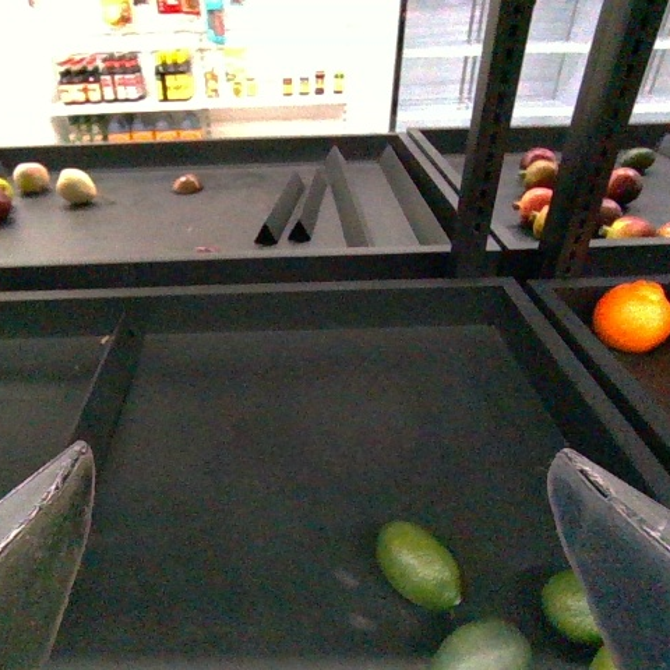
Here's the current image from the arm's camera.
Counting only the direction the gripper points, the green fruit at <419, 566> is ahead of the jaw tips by 24 cm.
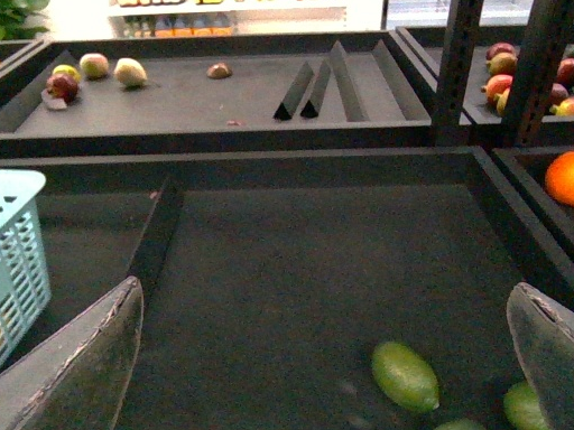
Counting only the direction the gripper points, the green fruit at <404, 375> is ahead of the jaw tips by 24 cm.
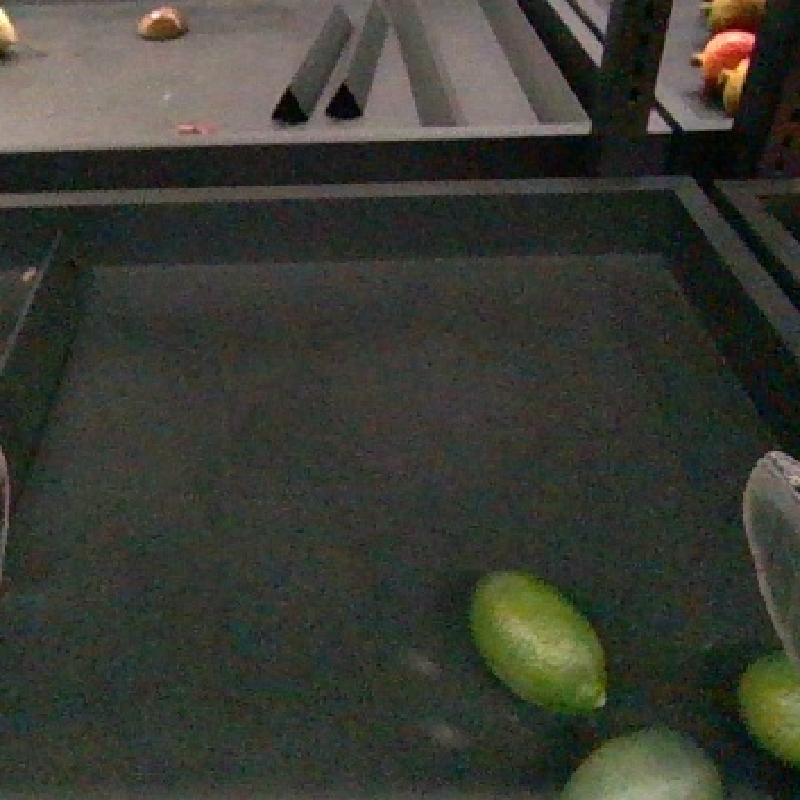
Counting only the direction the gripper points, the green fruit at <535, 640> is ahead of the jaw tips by 24 cm.
